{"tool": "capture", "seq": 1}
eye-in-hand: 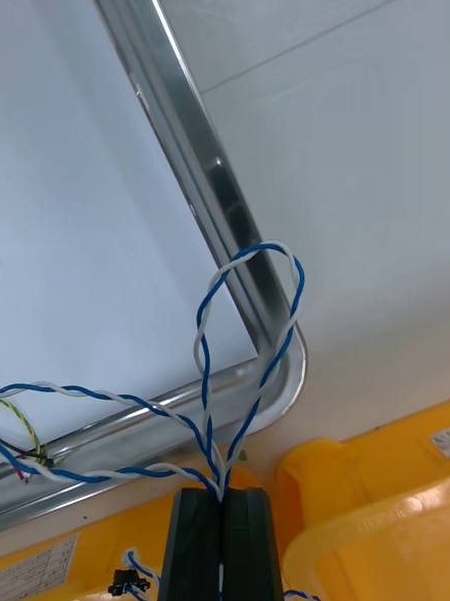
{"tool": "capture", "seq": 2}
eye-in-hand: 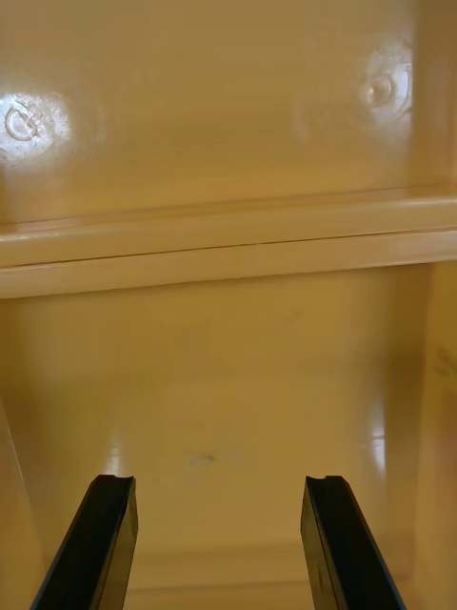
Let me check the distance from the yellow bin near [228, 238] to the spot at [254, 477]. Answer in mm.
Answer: 196 mm.
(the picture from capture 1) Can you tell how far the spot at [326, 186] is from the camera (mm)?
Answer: 201 mm.
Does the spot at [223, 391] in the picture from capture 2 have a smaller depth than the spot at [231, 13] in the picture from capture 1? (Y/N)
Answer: N.
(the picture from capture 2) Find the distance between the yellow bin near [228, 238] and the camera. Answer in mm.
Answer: 173 mm.
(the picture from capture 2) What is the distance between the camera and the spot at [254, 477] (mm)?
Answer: 283 mm.
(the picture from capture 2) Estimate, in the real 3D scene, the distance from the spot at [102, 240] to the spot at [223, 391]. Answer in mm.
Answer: 140 mm.
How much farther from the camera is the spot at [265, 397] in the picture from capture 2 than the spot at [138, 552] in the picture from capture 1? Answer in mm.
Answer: 54 mm.
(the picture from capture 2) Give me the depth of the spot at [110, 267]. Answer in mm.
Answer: 177 mm.
